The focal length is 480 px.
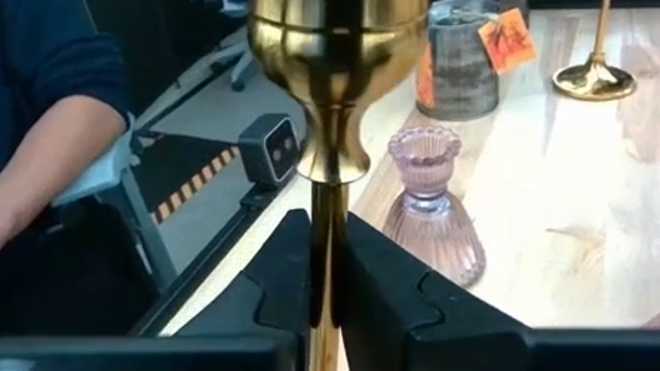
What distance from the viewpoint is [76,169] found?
0.60 meters

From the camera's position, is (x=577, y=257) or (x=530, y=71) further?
(x=530, y=71)

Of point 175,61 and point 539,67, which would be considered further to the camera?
point 175,61

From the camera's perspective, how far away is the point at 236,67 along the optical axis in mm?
2804

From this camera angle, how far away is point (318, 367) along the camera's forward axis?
0.10 metres

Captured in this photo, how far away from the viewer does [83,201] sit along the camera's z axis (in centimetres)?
64.1

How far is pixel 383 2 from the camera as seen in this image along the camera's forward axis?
0.238 ft

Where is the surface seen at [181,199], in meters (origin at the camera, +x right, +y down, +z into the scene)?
(-0.593, 0.055, 1.886)

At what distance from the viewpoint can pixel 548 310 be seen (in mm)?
283

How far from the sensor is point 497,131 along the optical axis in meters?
0.43

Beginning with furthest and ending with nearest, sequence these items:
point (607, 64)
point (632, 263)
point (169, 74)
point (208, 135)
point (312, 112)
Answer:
point (169, 74) → point (208, 135) → point (607, 64) → point (632, 263) → point (312, 112)

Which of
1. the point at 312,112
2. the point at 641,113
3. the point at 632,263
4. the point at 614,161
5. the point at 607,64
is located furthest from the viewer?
the point at 607,64

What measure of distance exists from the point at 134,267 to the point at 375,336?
0.79m

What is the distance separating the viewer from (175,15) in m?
2.80

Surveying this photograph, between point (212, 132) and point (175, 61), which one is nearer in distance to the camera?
point (212, 132)

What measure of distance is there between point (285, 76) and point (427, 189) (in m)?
0.21

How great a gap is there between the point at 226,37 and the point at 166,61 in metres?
0.61

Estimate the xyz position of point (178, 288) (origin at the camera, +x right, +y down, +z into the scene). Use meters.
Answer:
(-0.106, 0.072, 0.333)

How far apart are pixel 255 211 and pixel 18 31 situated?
451 mm

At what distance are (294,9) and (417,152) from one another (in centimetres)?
20.2

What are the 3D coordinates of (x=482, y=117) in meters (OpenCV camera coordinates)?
(0.138, -0.062, 0.453)

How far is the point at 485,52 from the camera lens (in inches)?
16.42

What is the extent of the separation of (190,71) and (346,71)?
10.280 feet
